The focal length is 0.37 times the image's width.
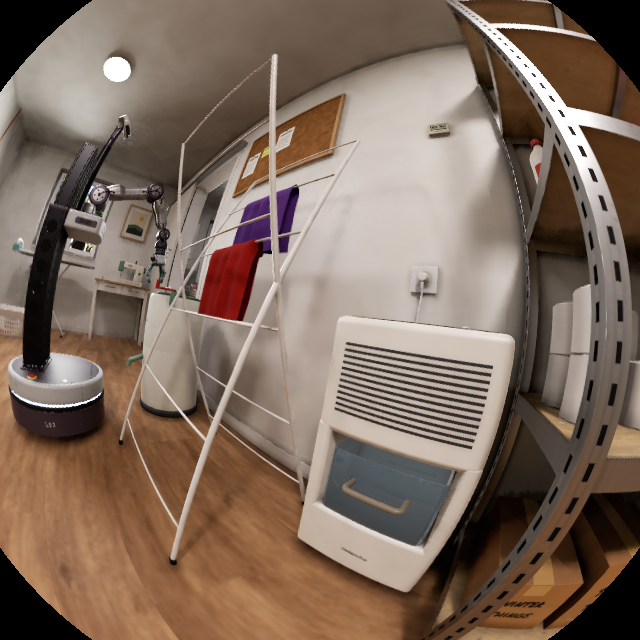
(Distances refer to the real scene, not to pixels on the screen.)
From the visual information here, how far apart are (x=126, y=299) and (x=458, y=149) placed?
12.584 feet

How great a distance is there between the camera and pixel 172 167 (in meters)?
2.301

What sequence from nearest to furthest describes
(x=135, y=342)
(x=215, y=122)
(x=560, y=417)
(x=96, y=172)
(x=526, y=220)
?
(x=560, y=417), (x=526, y=220), (x=96, y=172), (x=215, y=122), (x=135, y=342)

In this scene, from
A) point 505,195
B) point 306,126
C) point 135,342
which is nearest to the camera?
point 505,195

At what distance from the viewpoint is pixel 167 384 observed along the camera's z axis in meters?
1.015

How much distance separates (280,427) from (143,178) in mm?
3888

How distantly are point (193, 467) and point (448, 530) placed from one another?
0.854m

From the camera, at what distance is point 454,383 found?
0.321 meters

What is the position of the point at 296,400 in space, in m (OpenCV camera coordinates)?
(-0.093, 0.318, 0.897)

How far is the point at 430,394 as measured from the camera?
34.1 centimetres

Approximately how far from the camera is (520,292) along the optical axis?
478 mm

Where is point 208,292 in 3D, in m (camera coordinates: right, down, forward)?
(-0.378, -0.093, 0.738)

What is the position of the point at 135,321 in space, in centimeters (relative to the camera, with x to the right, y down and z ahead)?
(-269.1, 2.2, 272.4)

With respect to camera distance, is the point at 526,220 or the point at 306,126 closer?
the point at 526,220

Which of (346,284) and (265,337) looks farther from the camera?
(265,337)

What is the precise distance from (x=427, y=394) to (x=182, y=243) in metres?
2.756

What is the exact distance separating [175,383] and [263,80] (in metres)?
2.219

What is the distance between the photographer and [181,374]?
3.512ft

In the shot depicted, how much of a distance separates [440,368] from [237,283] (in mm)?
541

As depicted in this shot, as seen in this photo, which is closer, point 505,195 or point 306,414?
point 505,195

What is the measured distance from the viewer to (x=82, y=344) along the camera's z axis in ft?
5.325

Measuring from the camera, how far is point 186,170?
7.910ft

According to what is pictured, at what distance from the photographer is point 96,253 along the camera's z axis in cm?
217.5
